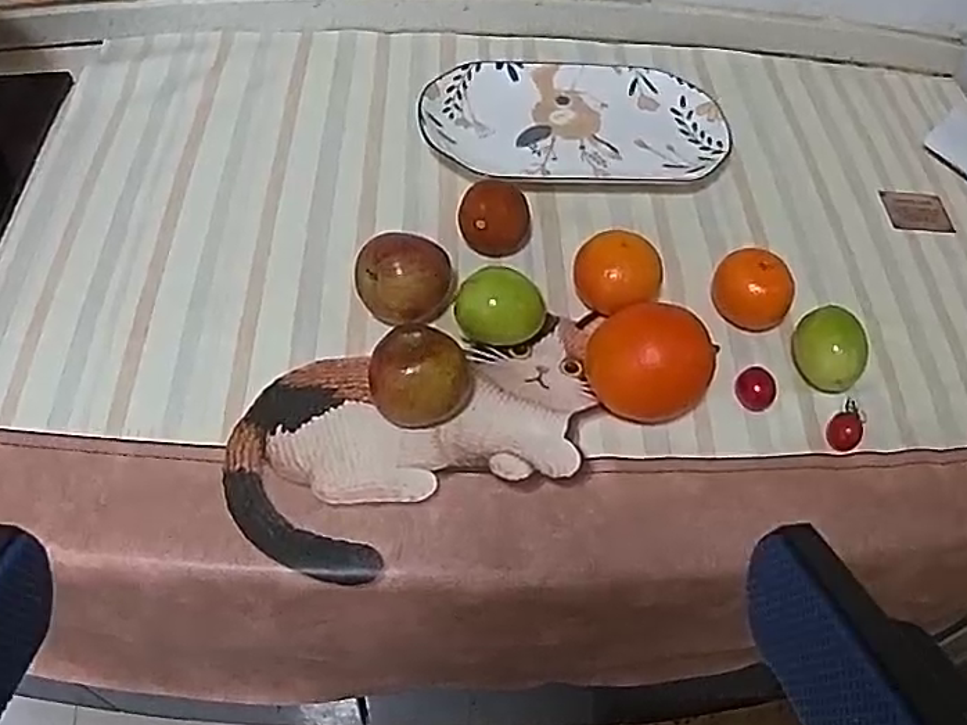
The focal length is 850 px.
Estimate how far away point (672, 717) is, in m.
0.963
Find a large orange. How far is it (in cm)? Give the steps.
Position in the image: (647, 356)
Edges: (592, 388), (710, 336)
Size in pixels = sqrt((710 - 592)^2 + (388 - 336)^2) = 129 px
Actual size ≈ 8.5 cm
Depth = focal length * actual size / size in pixels = 850 * 8.5 / 129 = 56.0 cm
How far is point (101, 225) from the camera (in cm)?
67.2
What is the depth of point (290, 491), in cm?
52.4
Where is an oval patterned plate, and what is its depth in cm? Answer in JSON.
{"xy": [500, 118], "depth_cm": 74.3}
